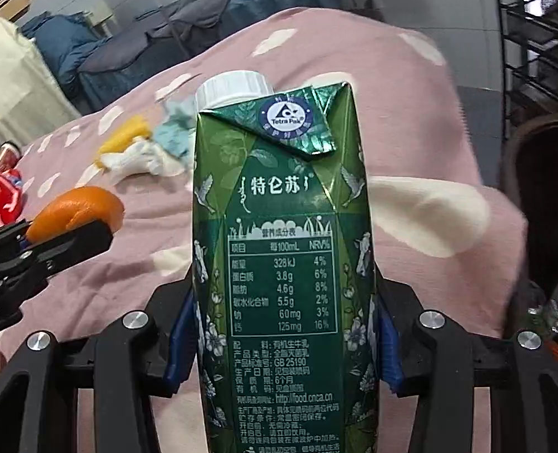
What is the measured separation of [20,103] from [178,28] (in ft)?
3.43

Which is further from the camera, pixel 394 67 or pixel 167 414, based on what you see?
pixel 394 67

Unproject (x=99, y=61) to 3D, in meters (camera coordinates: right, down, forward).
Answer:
(-1.041, -0.898, 1.586)

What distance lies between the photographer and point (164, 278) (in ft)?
0.81

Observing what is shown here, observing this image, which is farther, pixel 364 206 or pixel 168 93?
pixel 168 93

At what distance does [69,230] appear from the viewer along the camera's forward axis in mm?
153

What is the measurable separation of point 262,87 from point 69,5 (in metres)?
3.25

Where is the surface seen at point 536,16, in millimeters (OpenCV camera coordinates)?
(480, -359, 401)

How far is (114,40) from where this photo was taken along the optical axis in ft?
5.78

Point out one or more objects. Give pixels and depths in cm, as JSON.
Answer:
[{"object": "green carton", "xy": [283, 284], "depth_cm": 8.1}]

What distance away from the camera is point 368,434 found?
0.253ft

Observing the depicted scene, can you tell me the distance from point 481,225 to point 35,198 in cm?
74.7

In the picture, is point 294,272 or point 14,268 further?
point 14,268

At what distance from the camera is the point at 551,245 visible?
343 mm

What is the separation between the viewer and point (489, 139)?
3.253ft

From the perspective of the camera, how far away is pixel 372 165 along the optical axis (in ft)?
0.69

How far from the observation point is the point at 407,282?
0.507 feet

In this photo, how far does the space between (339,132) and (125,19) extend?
315.5 cm
